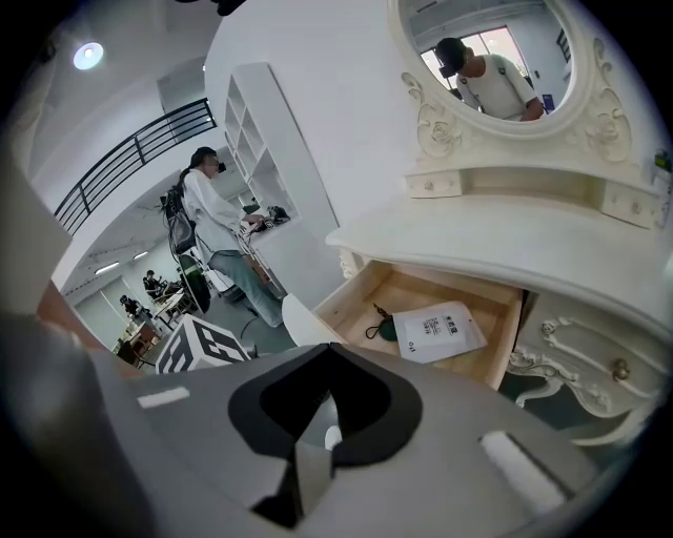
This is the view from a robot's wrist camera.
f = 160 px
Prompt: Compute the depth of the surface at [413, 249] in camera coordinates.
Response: roughly 25.4 cm

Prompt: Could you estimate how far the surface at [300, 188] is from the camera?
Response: roughly 93.7 cm

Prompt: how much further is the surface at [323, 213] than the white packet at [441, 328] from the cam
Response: roughly 83.2 cm

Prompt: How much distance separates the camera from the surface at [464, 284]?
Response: roughly 26.9 cm

